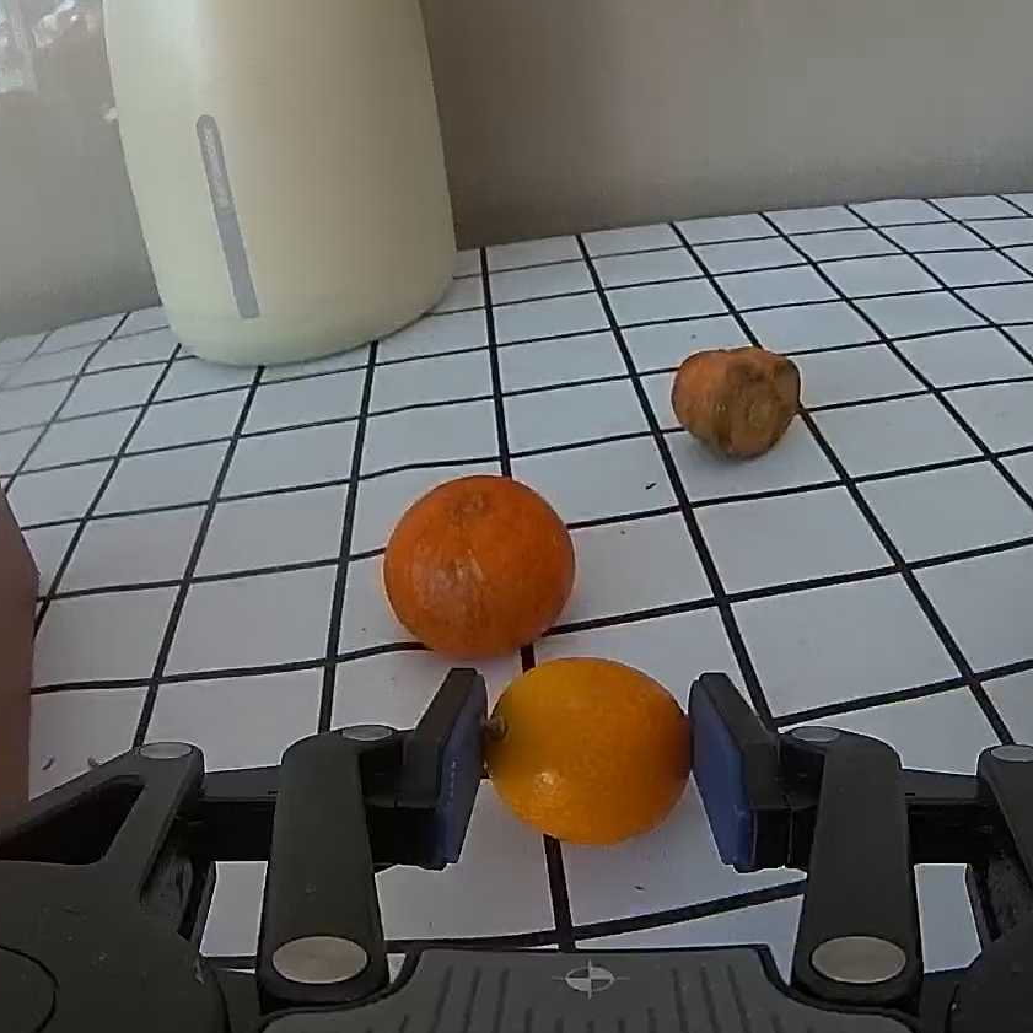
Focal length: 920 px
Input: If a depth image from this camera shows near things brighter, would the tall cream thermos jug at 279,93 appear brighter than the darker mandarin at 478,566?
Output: no
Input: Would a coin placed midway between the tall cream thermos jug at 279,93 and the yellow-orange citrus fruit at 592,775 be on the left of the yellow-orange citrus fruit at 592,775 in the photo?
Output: yes
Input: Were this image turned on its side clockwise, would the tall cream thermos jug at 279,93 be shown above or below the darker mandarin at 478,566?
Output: above
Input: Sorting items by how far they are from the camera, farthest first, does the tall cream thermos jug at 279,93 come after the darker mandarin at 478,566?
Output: no
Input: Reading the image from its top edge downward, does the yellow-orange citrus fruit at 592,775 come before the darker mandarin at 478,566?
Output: no
